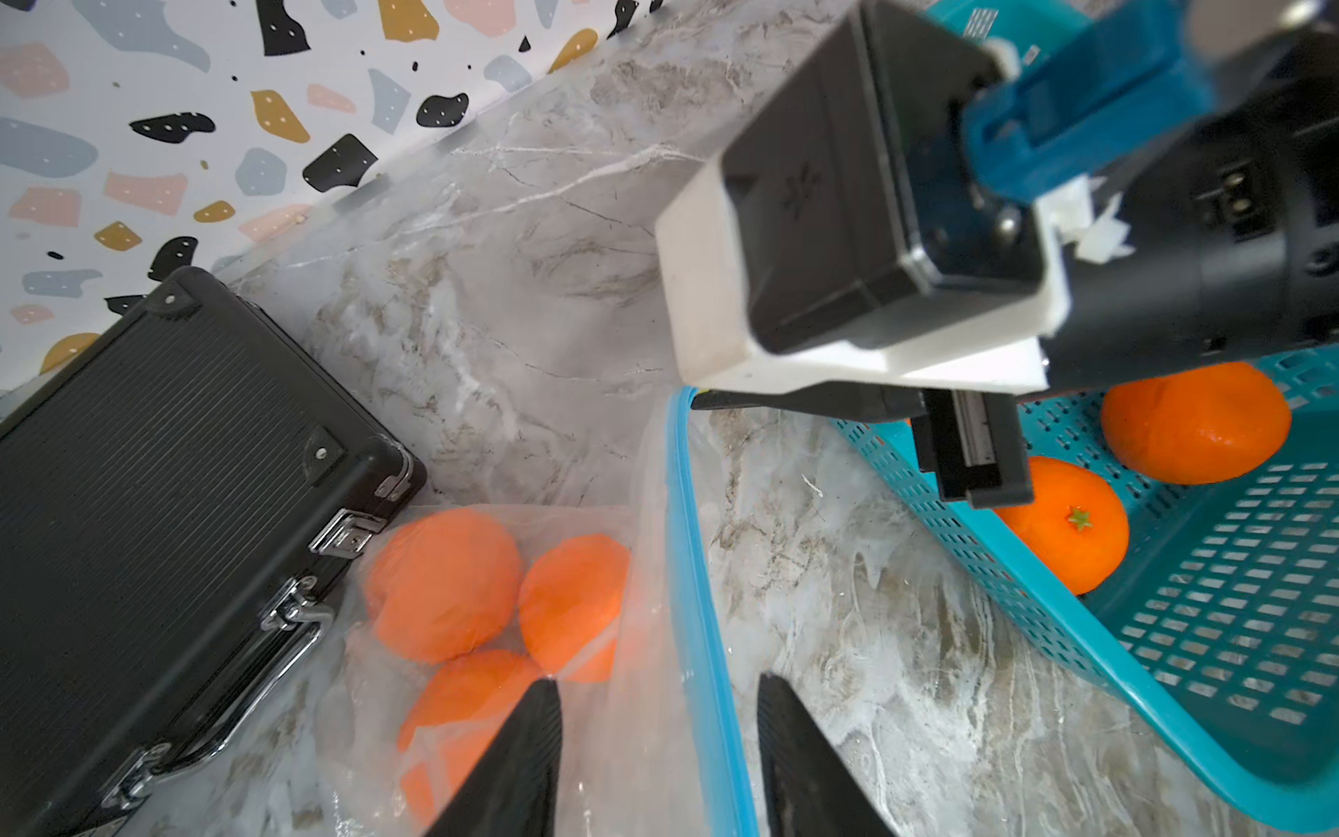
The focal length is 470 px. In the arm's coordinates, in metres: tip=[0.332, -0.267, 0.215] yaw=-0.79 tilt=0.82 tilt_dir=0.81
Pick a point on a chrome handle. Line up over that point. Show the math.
Chrome handle: at (295, 612)
Where the gripper would land: (672, 646)
Offset right in the image: about -0.211 m
Offset up in the image: about 0.017 m
Image right, in the arm's axes = (cos(yaw), sin(yaw)) = (cos(-0.79), sin(-0.79)) = (0.704, -0.710)
Image up, in the arm's axes = (-sin(yaw), cos(yaw)) = (0.710, 0.704)
Move = offset right * image right + offset up * image up = -0.211 * (0.704, -0.710) + 0.017 * (0.710, 0.704) = (-0.136, 0.162) m
Goal = tip + move = (0.332, -0.267) + (-0.136, 0.162) = (0.196, -0.105) m
Length of the move = sqrt((-0.136)^2 + 0.162^2) = 0.212 m
Lined up to begin with (within 0.02 m)? 0.212 >= 0.02, so no
